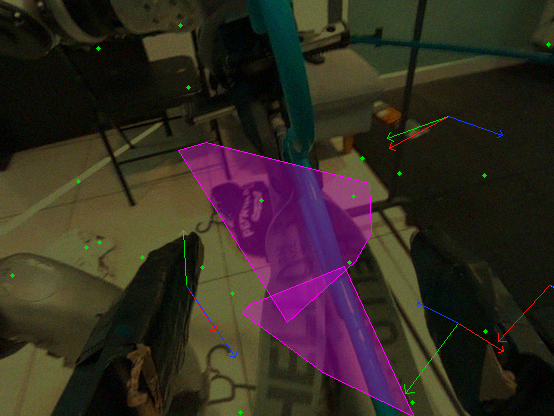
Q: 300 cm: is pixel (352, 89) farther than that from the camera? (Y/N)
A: N
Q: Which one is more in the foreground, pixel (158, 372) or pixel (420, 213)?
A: Pixel (158, 372) is closer to the camera.
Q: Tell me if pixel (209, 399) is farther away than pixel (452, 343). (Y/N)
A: Y
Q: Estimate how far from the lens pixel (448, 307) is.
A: It's 8.2 cm away.
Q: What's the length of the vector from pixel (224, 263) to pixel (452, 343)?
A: Looks like 104.4 cm.
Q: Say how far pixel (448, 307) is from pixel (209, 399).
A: Roughly 90.8 cm.
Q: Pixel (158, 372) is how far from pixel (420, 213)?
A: Somewhere around 114.9 cm.
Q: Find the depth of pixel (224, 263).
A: Pixel (224, 263) sits about 109.2 cm away.
